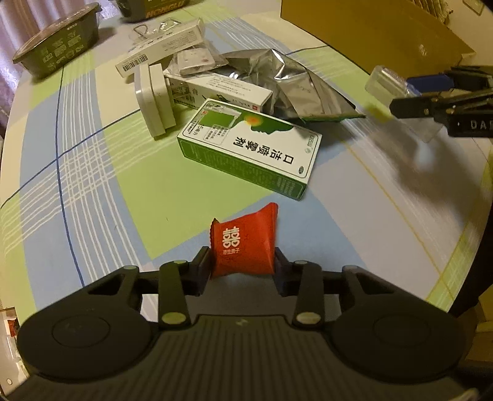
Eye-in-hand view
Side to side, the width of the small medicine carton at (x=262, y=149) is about 60 mm.
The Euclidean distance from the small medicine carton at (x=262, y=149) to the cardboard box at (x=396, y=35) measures 262 mm.
